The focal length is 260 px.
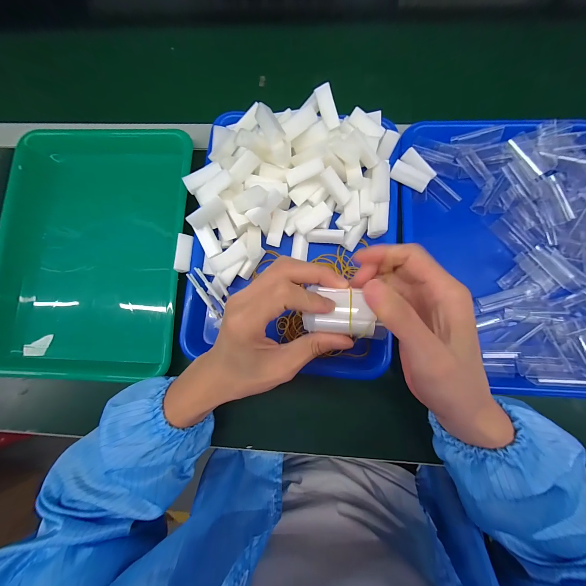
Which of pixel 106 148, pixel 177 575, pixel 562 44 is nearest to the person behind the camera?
pixel 177 575

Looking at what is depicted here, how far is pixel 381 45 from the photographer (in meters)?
1.53

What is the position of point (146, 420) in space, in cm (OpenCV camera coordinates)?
(-13.7, 12.0, 24.4)

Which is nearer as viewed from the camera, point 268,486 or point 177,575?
point 177,575

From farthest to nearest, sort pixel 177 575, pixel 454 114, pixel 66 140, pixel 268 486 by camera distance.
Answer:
pixel 454 114, pixel 66 140, pixel 268 486, pixel 177 575

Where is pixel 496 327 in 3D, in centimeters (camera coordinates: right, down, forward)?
(24.7, 4.1, 31.6)

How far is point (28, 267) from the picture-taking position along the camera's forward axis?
0.37m

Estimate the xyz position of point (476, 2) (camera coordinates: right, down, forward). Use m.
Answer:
(0.857, -1.359, 1.220)

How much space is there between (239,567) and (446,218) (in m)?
0.42

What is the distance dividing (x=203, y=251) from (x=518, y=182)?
1.268 ft

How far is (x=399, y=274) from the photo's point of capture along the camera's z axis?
22.1 centimetres

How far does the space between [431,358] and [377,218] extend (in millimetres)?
213

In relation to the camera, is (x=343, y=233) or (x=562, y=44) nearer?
(x=343, y=233)

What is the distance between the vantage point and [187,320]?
315mm

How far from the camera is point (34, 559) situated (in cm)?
23.0

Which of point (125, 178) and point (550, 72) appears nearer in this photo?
point (125, 178)

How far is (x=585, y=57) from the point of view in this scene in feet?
3.60

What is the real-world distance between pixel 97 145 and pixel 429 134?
1.685 ft

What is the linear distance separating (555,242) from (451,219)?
10.9cm

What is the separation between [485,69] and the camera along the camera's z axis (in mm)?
1367

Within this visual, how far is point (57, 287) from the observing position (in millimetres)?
416

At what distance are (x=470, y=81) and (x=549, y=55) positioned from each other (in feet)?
1.09

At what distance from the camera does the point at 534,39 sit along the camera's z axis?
1.19 meters
